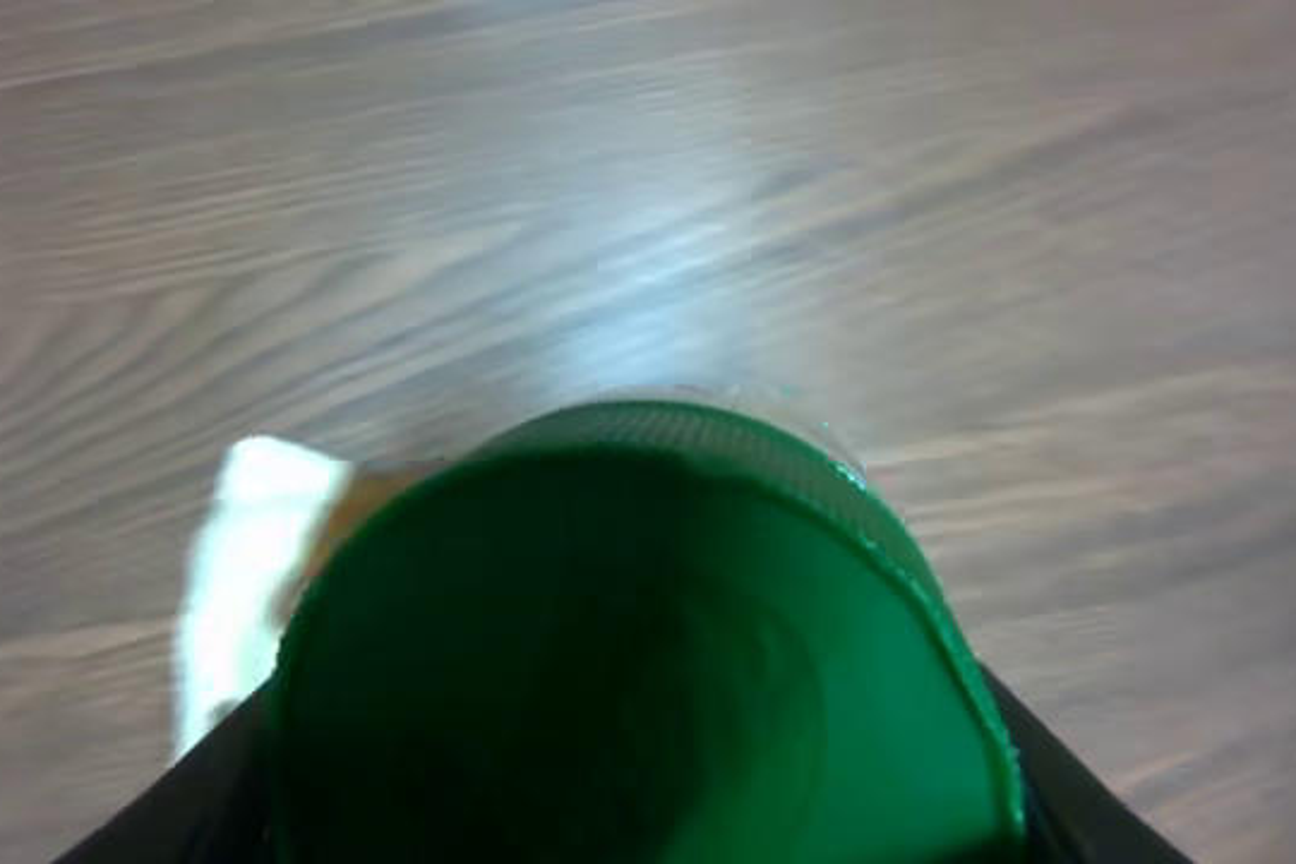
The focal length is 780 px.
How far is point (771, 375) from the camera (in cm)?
32.6
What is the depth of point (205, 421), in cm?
30.8
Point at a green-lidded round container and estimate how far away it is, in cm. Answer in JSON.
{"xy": [627, 663], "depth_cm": 6.5}
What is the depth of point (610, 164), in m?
0.320
